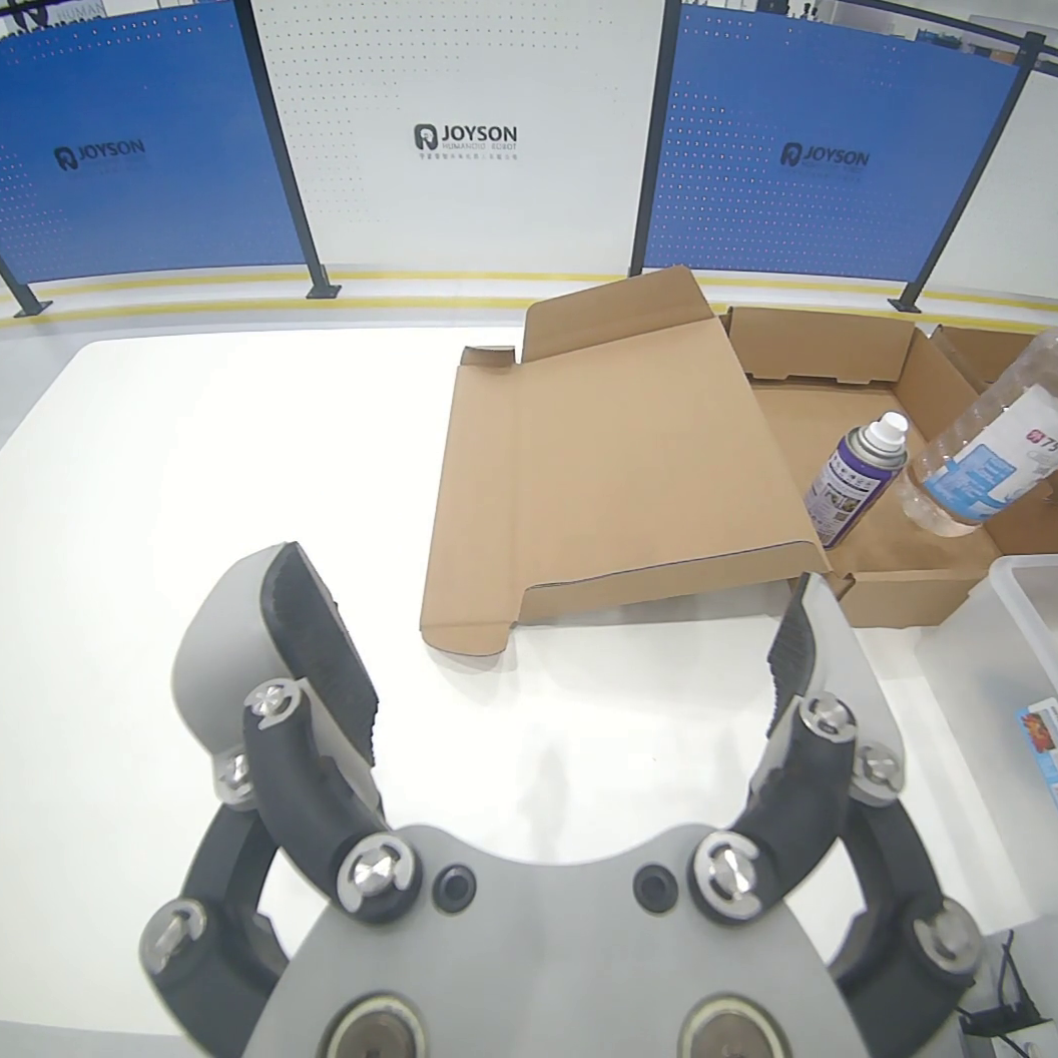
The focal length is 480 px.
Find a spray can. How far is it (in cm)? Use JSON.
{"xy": [855, 482], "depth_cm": 32.8}
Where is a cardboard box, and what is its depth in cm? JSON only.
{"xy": [825, 341], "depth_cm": 48.2}
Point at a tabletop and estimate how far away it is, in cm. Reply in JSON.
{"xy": [174, 452], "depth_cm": 42.2}
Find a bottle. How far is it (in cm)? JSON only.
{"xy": [1000, 441], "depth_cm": 26.9}
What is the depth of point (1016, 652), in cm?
25.1
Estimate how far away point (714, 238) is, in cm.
209.7
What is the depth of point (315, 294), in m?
2.160
